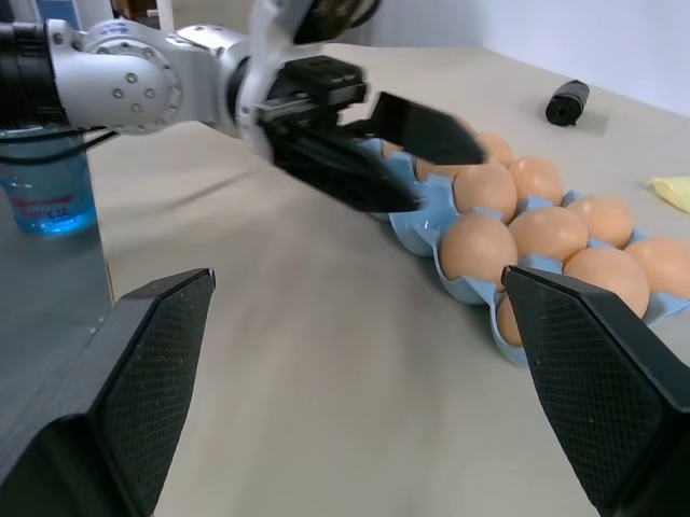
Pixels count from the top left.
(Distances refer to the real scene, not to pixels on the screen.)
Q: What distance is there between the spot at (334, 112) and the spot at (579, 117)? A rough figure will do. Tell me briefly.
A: Straight line: 506 millimetres.
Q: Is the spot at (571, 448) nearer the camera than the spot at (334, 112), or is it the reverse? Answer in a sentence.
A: The spot at (571, 448) is nearer the lens.
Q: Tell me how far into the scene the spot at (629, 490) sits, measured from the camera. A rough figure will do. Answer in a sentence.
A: The camera is 63 millimetres from the spot at (629, 490).
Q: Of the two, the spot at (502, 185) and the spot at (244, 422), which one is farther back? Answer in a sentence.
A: The spot at (502, 185) sits farther back.
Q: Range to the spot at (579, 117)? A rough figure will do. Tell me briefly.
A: Approximately 591 millimetres.
